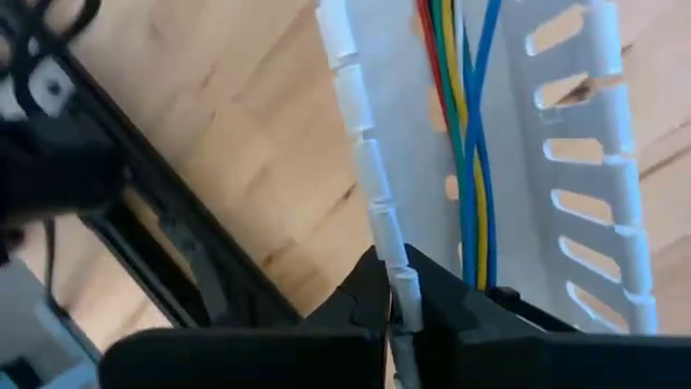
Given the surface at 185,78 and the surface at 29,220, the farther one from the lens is the surface at 185,78.
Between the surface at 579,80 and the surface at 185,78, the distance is 23.1 centimeters.
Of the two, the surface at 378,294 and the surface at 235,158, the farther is the surface at 235,158.
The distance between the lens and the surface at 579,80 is 17.9 centimeters.
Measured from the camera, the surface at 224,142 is 23.0 centimeters away.
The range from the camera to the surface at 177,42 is 22.1 centimeters.
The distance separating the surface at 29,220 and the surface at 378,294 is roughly 21.8 centimeters.
